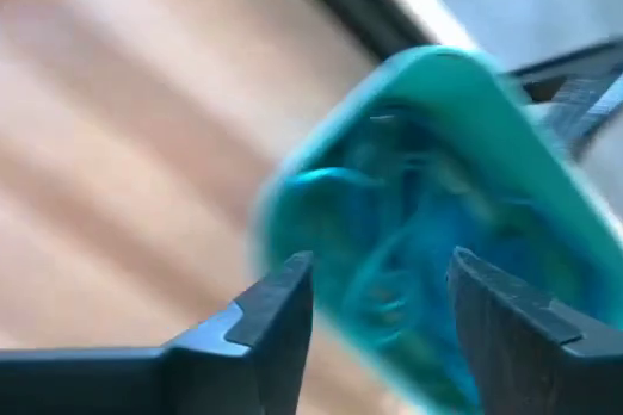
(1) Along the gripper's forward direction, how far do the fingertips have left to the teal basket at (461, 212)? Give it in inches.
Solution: Roughly 2.3 in
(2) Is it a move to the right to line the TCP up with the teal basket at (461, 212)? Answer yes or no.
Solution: Yes
